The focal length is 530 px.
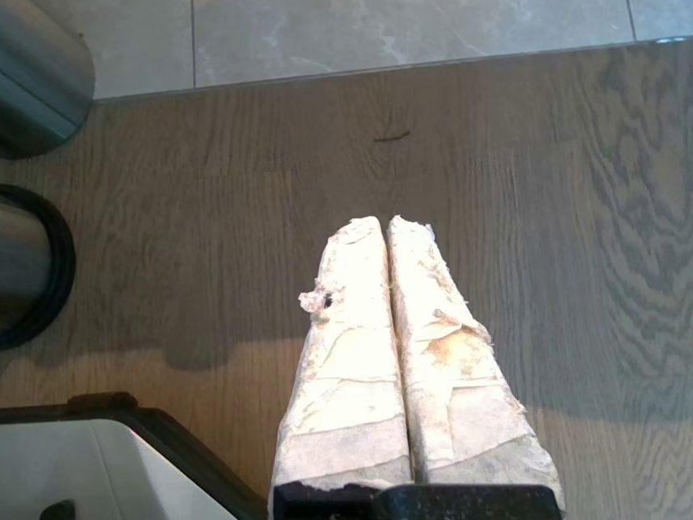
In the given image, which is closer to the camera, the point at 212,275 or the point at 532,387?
the point at 532,387

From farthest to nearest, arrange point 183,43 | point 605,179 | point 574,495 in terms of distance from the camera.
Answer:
point 183,43, point 605,179, point 574,495

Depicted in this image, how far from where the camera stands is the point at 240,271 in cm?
69.7

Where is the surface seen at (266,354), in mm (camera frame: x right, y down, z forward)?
(-103, 123, 678)

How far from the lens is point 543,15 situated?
0.73 metres

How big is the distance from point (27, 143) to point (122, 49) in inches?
7.53

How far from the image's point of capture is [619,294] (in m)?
0.66

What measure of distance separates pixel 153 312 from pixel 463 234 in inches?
16.73

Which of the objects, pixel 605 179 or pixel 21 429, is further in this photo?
pixel 605 179

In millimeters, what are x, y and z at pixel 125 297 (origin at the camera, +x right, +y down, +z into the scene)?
(-298, 52, 703)

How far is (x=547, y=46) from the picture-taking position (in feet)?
2.36

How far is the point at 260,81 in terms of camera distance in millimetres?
739

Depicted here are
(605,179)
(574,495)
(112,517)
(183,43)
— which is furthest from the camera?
(183,43)

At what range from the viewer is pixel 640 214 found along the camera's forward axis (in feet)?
2.20

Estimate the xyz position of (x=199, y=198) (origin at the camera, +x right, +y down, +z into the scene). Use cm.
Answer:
(-20.1, -8.4, 71.7)

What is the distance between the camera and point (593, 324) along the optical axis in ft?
2.15

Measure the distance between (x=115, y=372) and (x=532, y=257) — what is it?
569 millimetres

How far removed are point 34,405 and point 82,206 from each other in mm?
276

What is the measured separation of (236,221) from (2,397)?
39.8 centimetres

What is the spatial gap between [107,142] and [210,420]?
414 millimetres

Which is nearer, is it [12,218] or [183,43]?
[12,218]

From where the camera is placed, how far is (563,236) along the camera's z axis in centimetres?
67.3

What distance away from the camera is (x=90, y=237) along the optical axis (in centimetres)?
71.9
